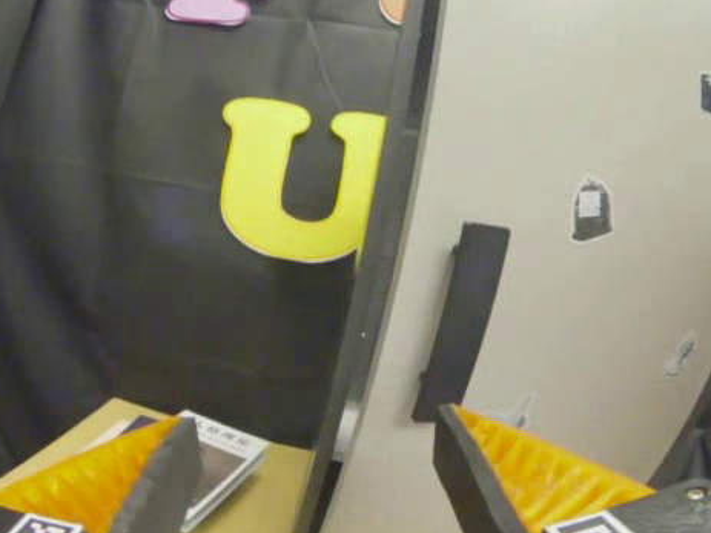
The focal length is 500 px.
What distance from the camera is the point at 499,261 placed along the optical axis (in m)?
0.346

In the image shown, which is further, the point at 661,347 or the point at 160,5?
the point at 160,5

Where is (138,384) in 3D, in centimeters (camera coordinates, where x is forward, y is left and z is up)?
(92.0, 43.5, -29.3)

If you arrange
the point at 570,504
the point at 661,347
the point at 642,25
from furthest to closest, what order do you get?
the point at 661,347, the point at 642,25, the point at 570,504

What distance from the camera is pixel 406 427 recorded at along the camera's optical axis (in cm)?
38.1

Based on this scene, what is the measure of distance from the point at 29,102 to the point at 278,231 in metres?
0.613

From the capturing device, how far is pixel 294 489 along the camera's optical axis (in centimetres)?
78.6

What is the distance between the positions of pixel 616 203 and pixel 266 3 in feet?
2.748

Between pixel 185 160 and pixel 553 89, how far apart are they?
707 mm

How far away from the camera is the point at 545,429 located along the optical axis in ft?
1.265

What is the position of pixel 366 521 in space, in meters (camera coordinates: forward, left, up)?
(0.409, -0.015, -0.278)

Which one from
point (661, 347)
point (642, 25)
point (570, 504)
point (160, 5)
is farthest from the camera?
point (160, 5)

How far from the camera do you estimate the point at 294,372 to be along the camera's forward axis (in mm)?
905

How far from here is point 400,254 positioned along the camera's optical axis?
0.357 m

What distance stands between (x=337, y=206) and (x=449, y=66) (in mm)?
531

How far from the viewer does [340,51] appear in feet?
2.816

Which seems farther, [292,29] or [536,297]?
[292,29]

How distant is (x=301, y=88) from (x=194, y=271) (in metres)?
0.440

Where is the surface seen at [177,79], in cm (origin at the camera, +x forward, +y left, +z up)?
(84.0, 34.7, 40.6)

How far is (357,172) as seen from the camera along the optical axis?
33.09 inches

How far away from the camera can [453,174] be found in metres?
0.343

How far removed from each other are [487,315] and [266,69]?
2.401ft

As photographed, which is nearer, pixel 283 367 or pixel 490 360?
pixel 490 360
